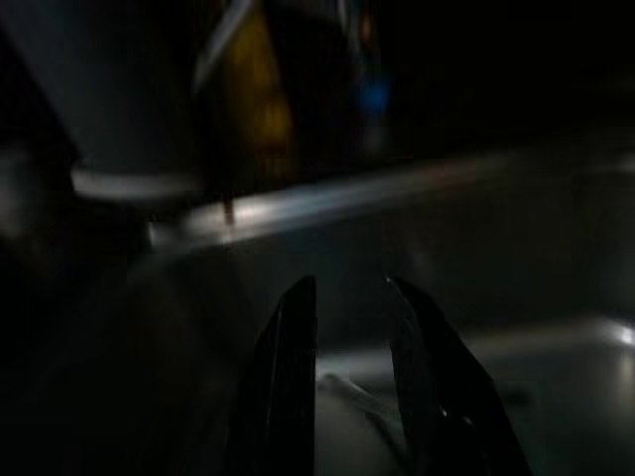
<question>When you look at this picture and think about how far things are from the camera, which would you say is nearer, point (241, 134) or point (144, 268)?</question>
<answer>point (144, 268)</answer>
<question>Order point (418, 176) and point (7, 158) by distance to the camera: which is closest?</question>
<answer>point (418, 176)</answer>
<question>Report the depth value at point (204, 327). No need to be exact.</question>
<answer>approx. 41cm</answer>
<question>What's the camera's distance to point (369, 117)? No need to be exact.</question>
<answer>approx. 40cm</answer>
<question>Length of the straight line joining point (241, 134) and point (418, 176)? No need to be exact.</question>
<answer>approx. 20cm</answer>
